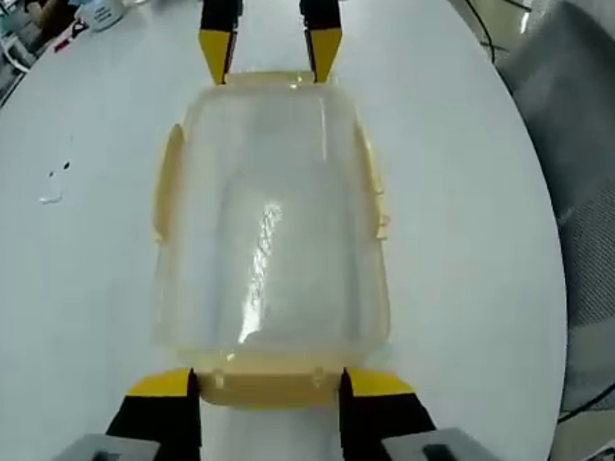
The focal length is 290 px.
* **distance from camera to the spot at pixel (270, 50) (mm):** 336
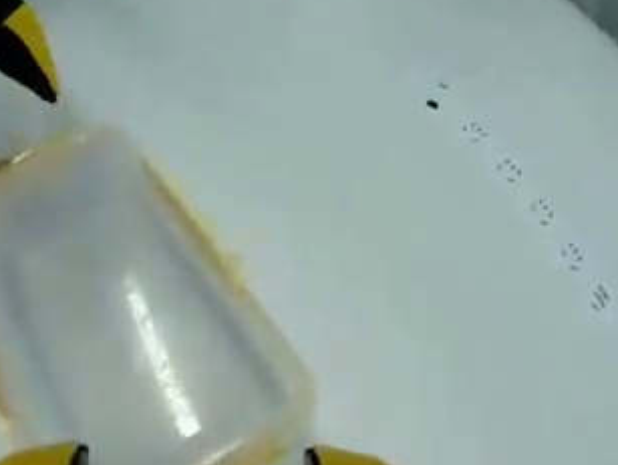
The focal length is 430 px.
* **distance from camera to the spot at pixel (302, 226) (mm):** 260
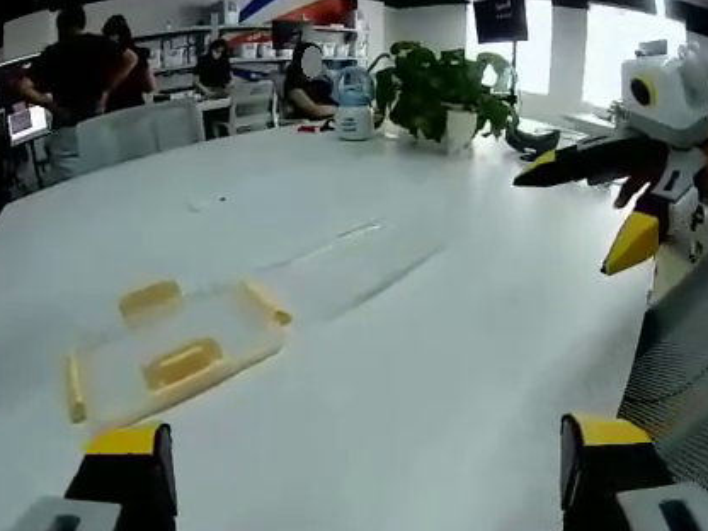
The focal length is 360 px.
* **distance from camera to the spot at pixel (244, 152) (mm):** 878
